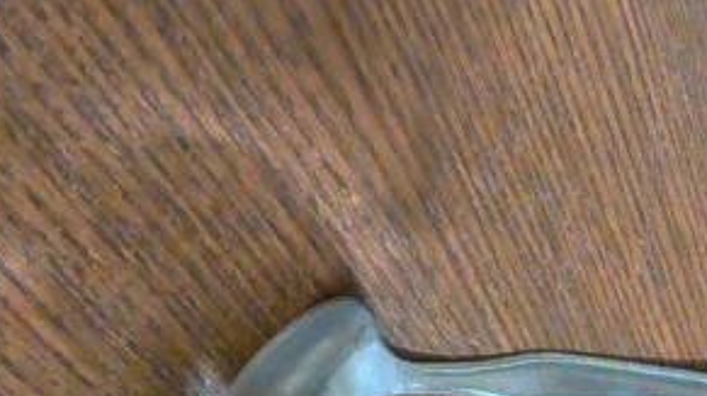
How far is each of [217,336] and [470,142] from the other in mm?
44

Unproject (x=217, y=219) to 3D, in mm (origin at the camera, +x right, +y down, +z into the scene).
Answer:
(-17, 3, 97)

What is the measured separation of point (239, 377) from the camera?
0.343 ft

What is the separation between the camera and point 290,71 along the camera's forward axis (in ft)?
0.315

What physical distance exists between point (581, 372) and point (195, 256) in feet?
0.251

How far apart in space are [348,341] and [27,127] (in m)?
0.051

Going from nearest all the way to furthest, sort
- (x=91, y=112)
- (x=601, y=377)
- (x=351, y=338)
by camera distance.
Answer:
(x=91, y=112) < (x=351, y=338) < (x=601, y=377)

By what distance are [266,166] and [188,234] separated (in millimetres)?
13

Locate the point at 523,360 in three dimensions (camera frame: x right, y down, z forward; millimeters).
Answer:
(28, 27, 131)

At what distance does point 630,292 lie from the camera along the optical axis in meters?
0.141

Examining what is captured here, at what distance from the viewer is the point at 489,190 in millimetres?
117

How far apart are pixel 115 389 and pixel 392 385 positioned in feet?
0.135

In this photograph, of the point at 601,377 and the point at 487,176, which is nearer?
the point at 487,176

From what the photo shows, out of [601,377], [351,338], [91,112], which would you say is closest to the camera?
[91,112]

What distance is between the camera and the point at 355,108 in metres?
0.102

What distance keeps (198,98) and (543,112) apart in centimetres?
5.4

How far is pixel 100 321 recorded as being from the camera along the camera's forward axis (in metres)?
0.093

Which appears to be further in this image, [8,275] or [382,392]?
[382,392]

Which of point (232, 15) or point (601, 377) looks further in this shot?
point (601, 377)

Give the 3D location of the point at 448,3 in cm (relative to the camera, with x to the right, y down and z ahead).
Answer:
(1.3, -2.6, 10.5)

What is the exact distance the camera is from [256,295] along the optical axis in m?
0.102

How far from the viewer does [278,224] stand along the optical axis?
10.1 cm

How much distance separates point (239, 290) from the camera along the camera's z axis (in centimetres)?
10.1
